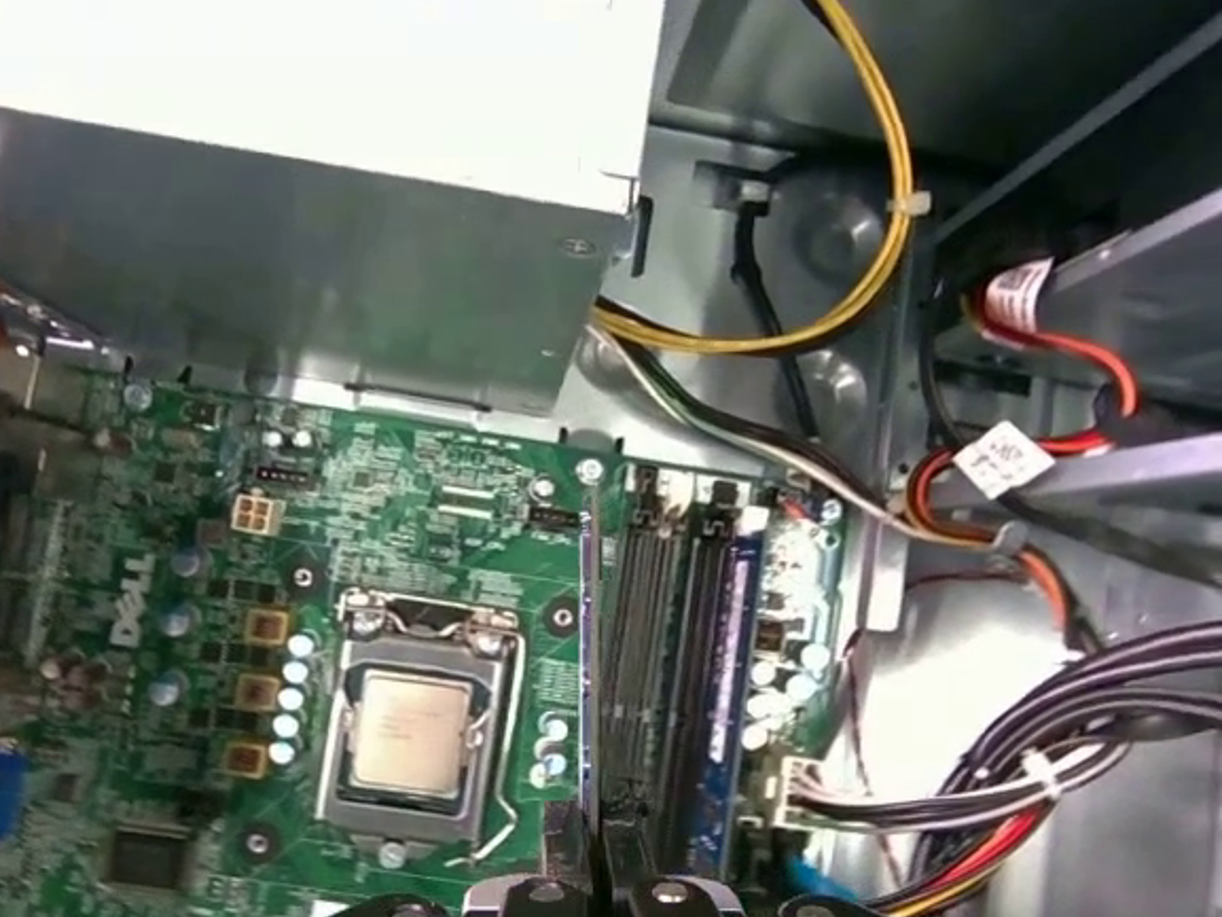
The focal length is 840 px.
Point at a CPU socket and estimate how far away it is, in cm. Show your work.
Pixel: (428, 670)
Edges: (408, 847), (434, 601)
Apparent size = sqrt((434 - 408)**2 + (847 - 601)**2) = 247 px
Physical size ~ 6.9 cm
Depth = focal length * physical size / apparent size = 840 * 6.9 / 247 = 23.5 cm
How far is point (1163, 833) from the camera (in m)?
0.27
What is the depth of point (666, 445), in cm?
25.9
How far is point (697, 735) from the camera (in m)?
0.23
